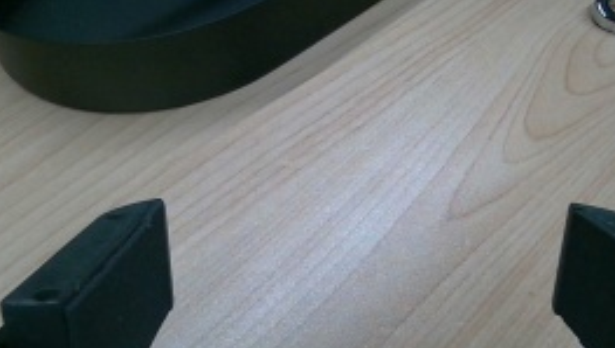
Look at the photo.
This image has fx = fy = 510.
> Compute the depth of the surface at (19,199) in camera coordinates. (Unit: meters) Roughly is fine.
0.17 meters
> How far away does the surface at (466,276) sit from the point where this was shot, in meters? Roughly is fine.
0.14 meters
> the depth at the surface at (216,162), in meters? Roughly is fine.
0.17 meters
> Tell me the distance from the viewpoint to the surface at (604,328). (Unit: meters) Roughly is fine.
0.08 meters
